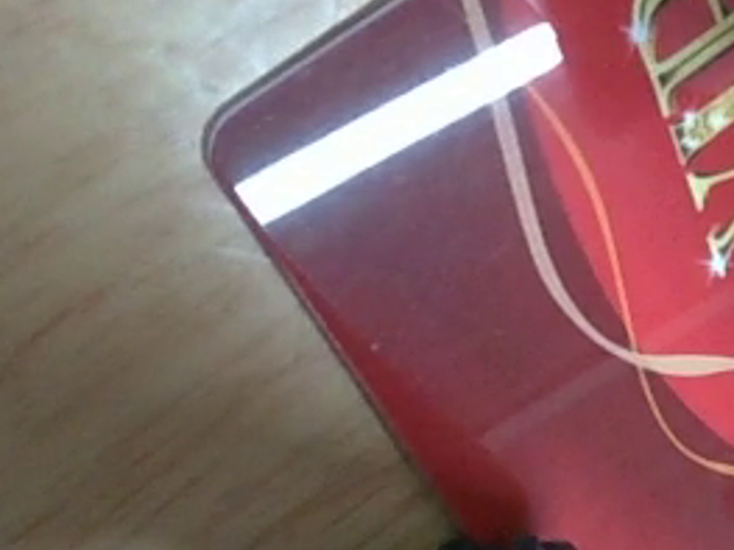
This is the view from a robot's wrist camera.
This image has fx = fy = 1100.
Prompt: pixel 339,6 further from lens than pixel 724,174
Format: JSON
Response: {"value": false}

Prompt: Please compute the straight-line distance between pixel 724,174 and pixel 288,85. Answer in cm. Format: JSON
Response: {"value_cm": 3.9}

Prompt: How distant is pixel 339,6 from pixel 447,422? Answer in cm. Format: JSON
Response: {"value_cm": 3.5}

